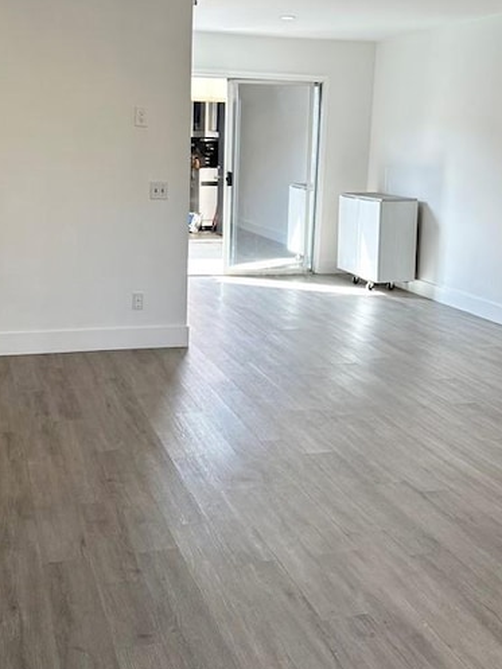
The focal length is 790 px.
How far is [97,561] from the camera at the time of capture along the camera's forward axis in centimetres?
270

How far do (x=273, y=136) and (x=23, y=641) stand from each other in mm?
6508

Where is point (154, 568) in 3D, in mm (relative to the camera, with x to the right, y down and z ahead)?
(-320, 764, 2681)

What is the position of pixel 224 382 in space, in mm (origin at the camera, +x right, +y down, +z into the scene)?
(-158, 275, 4631)

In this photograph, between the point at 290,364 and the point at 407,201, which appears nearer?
the point at 290,364

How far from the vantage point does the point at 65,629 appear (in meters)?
2.35

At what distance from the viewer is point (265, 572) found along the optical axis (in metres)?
2.70

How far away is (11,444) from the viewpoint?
364cm

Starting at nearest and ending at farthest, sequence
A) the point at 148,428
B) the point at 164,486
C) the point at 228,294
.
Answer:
the point at 164,486 < the point at 148,428 < the point at 228,294

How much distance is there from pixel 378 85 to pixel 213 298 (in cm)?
292

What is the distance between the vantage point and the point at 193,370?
15.8 ft

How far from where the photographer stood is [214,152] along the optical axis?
9.92 metres

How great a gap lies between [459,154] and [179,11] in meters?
2.97

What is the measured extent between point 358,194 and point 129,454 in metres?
4.92

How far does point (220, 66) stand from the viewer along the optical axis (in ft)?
24.8

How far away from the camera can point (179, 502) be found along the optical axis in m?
3.15

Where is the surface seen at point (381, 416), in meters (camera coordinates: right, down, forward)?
(0.67, 0.42, 4.19)

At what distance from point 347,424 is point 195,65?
4692 mm

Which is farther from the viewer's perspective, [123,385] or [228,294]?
[228,294]

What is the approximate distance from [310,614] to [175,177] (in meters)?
3.23

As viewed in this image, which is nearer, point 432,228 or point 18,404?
point 18,404

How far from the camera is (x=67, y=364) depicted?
4.85 m

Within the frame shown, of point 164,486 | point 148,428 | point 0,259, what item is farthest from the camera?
point 0,259
